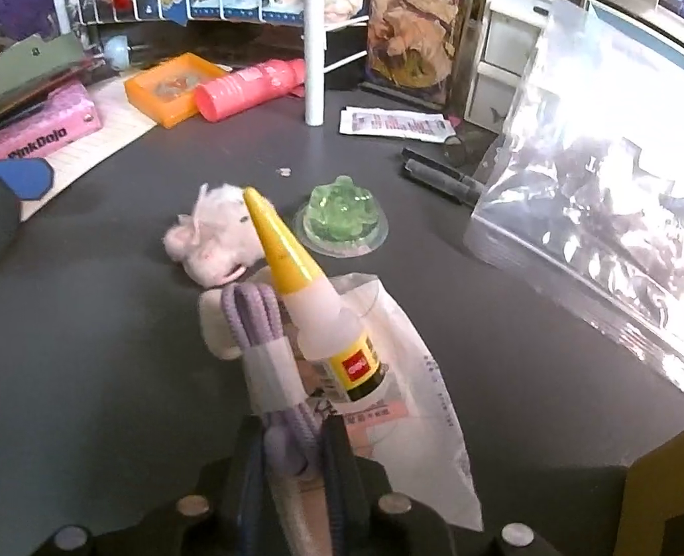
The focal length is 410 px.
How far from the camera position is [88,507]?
0.353ft

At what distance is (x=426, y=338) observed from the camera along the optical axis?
6.58 inches

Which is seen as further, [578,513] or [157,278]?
[157,278]

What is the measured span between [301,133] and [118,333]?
0.182 m

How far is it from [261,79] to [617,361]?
29.5cm

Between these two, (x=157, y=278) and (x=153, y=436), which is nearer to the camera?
(x=153, y=436)

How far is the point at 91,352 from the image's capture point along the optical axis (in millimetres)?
150

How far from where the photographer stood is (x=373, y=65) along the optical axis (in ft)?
1.040

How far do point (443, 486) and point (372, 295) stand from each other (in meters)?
0.077

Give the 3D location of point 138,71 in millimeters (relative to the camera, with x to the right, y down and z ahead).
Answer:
(-205, -226, 351)

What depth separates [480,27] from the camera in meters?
0.245

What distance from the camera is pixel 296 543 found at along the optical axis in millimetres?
101

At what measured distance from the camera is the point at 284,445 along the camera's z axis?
10.4 centimetres

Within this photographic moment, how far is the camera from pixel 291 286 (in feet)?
0.364

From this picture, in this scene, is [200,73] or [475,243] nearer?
[475,243]

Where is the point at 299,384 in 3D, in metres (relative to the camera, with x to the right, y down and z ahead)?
(-0.012, 0.030, 0.111)

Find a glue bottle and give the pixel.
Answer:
(321, 311)

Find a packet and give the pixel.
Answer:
[400,404]

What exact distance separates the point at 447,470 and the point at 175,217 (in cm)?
18.1
